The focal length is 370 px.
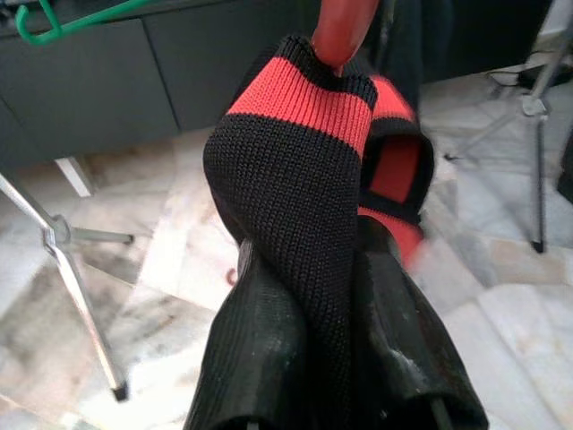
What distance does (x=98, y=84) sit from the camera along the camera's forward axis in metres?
0.842

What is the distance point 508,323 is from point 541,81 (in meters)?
0.538

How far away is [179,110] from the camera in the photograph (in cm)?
93.7

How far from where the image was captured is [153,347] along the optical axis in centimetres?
80.6

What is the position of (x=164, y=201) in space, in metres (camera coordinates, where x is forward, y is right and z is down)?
(1.096, -0.384, -0.042)

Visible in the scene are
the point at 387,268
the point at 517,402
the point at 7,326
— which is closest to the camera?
the point at 387,268

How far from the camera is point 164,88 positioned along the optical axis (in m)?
0.886

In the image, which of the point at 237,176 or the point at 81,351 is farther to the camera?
the point at 81,351

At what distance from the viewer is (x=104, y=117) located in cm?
90.1

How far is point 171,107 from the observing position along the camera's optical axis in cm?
92.8

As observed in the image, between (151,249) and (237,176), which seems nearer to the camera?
(237,176)

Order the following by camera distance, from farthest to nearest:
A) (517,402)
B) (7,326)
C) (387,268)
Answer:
(7,326) > (517,402) > (387,268)

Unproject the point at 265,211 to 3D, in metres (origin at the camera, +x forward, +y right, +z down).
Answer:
(0.065, -0.004, -0.001)

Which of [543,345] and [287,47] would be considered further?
[543,345]

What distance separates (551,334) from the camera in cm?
77.4

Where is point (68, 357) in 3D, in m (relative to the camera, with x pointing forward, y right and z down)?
(0.807, -0.501, 0.323)

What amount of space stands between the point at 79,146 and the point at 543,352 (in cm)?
119.7

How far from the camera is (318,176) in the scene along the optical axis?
0.065 metres

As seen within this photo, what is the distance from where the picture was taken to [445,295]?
0.845 meters

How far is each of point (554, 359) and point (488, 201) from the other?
1.436 ft

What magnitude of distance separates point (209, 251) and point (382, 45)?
2.233ft

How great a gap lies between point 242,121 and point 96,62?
915 mm

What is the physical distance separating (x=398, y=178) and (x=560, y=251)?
3.343ft
